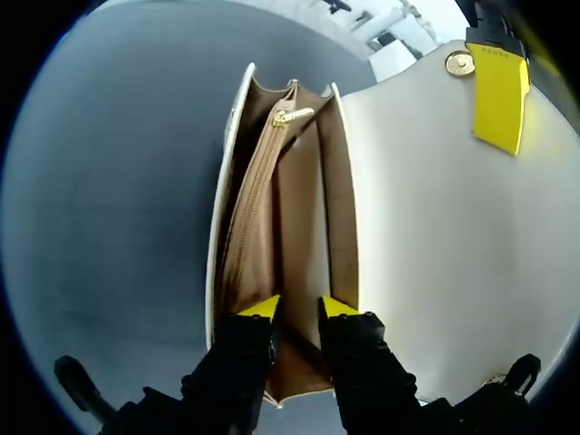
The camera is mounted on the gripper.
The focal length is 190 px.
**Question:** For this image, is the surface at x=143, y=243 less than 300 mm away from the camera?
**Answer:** Yes

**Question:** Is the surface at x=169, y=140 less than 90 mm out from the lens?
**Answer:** No

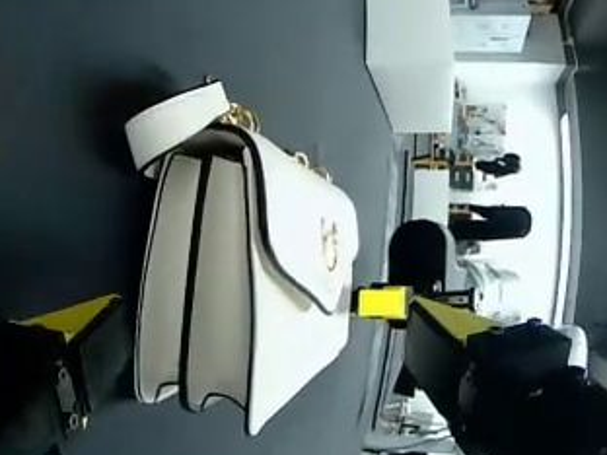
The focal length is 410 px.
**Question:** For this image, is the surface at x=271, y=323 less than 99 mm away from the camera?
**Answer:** No

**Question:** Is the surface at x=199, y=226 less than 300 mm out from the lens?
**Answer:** Yes

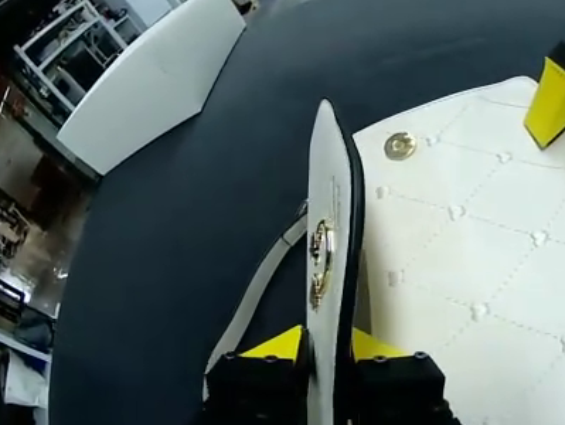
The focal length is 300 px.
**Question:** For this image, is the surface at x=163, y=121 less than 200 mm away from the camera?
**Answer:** No

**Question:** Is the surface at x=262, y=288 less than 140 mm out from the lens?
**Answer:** No

